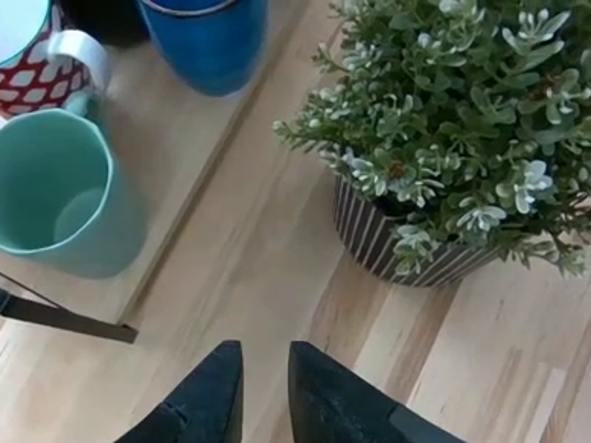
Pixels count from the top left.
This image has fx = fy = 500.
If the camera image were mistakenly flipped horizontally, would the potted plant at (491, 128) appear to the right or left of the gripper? Left.
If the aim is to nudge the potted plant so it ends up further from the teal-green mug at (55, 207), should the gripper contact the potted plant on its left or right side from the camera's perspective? Left.
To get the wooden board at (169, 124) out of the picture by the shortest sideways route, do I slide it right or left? Left.
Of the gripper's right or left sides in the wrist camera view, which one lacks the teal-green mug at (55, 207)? Right.
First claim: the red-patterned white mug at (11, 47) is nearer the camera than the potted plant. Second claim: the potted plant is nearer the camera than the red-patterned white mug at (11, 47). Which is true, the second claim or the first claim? The second claim.
